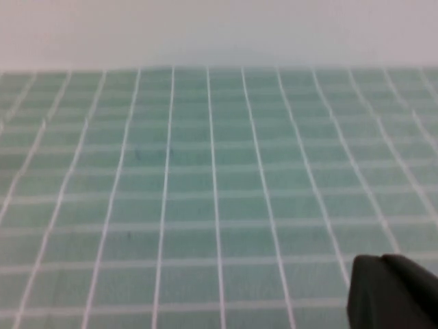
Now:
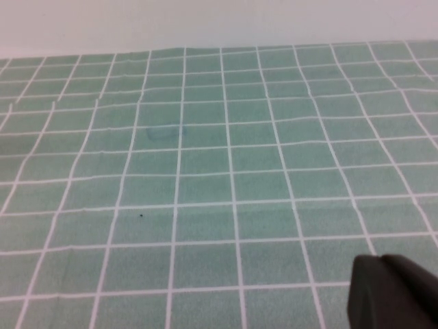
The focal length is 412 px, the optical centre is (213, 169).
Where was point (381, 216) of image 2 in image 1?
[353, 239]
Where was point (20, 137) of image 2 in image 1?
[12, 154]
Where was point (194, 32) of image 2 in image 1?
[182, 54]
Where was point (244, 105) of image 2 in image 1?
[229, 127]
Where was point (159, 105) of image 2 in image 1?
[147, 125]
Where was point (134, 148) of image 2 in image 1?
[122, 168]
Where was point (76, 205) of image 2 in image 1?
[66, 224]
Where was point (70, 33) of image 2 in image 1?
[62, 51]
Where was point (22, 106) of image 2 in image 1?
[12, 123]
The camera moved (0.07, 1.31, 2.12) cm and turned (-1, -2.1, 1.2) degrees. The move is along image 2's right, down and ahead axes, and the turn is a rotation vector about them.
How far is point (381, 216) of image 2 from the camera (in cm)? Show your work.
Match in image 1: (353, 239)
Lens distortion: small
With the camera's turn undone = (353, 239) rotated by (1, 2.1, -1.2) degrees = (371, 229)
Shift in y = 229 - 216 = 13 px
Pixels from centre = 229 - 169 = 60 px
Depth = (focal length · move down - pixels from centre · move ahead) / shift = (412 · 1.31 - 60 · 2.12) / 13 = (539.72 - 127.2) / 13 = 412.52 / 13 = 31.7 cm
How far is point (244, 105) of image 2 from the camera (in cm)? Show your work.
Match in image 1: (229, 127)
Lens distortion: small
With the camera's turn undone = (229, 127) rotated by (1, 2.1, -1.2) degrees = (243, 119)
Shift in y = 119 - 105 = 14 px
Pixels from centre = 119 - 169 = -50 px
Depth = (focal length · move down - pixels from centre · move ahead) / shift = (412 · 1.31 - (-50) · 2.12) / 14 = (539.72 - (-106)) / 14 = 645.72 / 14 = 46.1 cm
